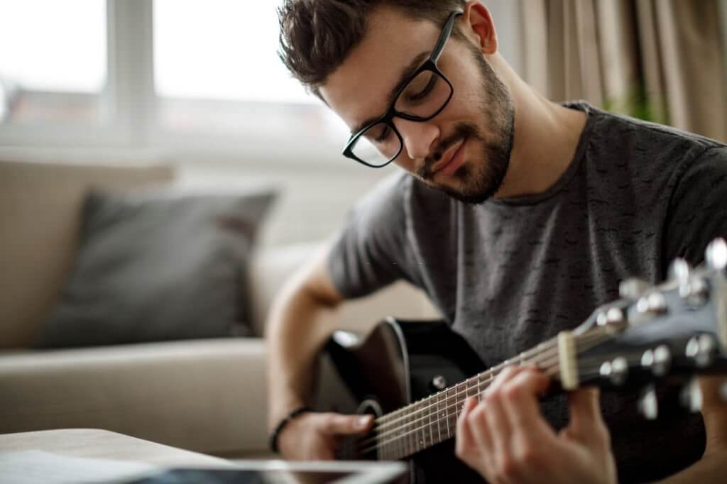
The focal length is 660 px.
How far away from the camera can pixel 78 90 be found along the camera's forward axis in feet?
8.75

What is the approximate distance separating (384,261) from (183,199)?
2.82 feet

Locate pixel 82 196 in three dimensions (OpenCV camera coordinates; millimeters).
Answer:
(-843, -135, 1983)

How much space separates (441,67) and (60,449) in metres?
0.65

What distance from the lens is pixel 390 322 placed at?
1.14m

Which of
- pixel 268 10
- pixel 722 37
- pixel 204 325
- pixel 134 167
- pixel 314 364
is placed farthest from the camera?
pixel 268 10

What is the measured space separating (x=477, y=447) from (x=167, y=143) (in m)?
2.29

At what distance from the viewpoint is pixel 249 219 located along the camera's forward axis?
193 centimetres

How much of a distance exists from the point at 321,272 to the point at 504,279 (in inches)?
21.4

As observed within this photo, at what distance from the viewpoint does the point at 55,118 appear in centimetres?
261

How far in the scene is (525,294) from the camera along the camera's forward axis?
97cm

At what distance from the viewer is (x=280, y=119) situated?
2.91 m

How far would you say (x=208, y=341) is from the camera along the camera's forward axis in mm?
1595

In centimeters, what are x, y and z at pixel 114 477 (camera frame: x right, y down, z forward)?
(-21, 20, 55)

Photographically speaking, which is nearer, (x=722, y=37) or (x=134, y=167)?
(x=722, y=37)

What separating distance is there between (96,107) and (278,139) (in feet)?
2.43

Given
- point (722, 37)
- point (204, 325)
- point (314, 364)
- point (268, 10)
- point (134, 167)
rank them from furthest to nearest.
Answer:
point (268, 10)
point (134, 167)
point (204, 325)
point (314, 364)
point (722, 37)

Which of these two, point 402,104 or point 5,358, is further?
point 5,358

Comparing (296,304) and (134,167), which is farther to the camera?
(134,167)

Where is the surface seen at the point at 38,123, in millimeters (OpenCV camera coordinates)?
(-1244, -453, 2537)

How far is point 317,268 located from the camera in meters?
1.46

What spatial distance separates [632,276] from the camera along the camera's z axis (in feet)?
2.74

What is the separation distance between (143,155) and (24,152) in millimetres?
427
